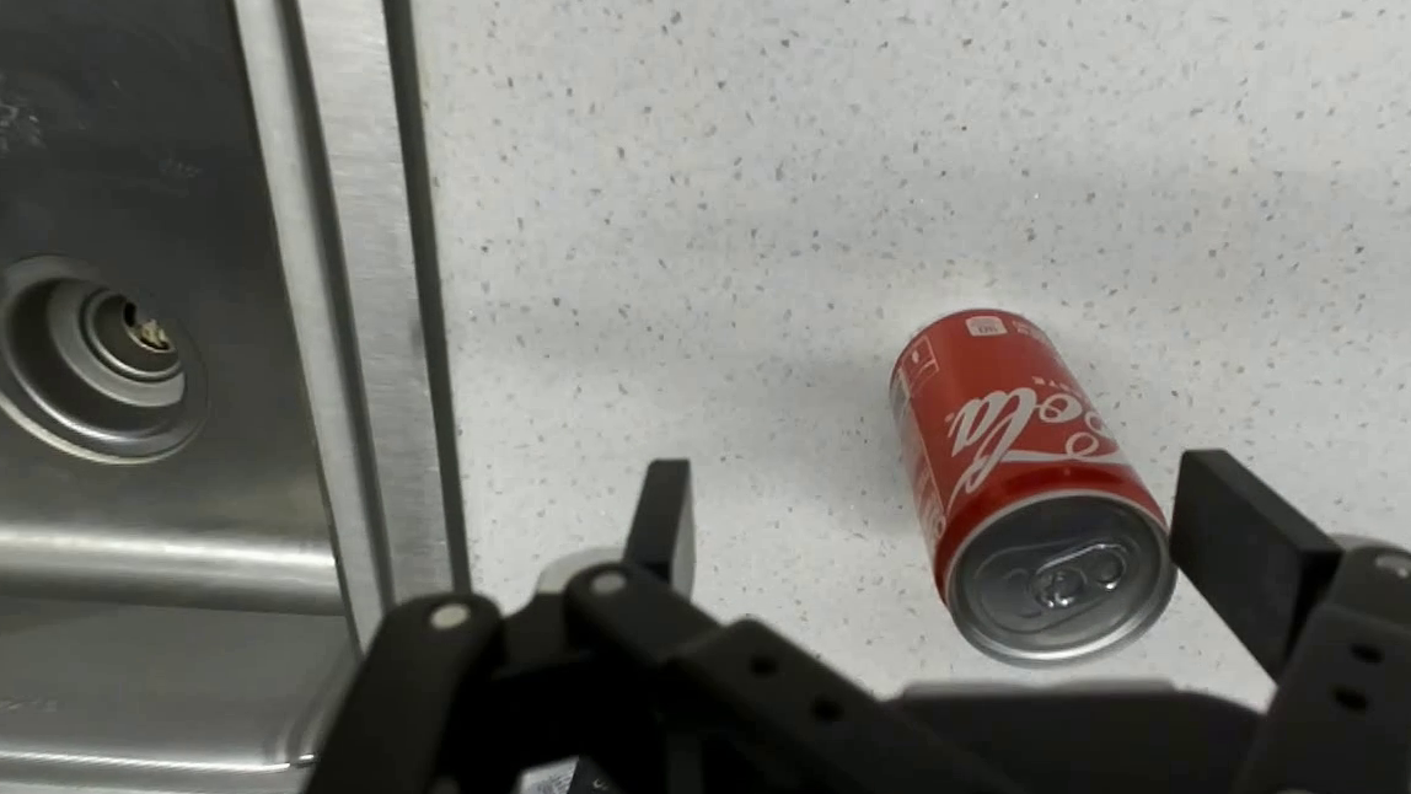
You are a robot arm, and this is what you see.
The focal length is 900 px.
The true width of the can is 52 mm.
